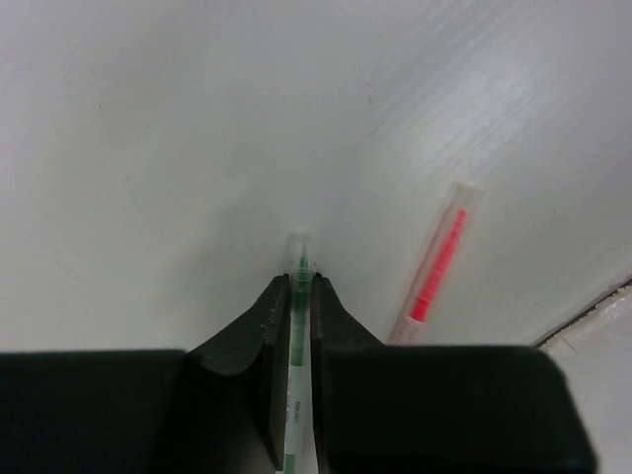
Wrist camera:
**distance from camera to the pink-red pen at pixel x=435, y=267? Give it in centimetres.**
That's 14.9 centimetres.

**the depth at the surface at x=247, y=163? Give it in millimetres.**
The camera is 134 millimetres from the surface at x=247, y=163.

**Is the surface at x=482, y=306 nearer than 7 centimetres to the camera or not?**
no

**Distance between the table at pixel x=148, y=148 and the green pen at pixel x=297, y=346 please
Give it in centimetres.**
About 9.3 centimetres.

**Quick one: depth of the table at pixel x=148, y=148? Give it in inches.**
Maybe 5.2 inches.

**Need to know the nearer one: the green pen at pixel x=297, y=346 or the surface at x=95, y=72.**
Should be the surface at x=95, y=72.

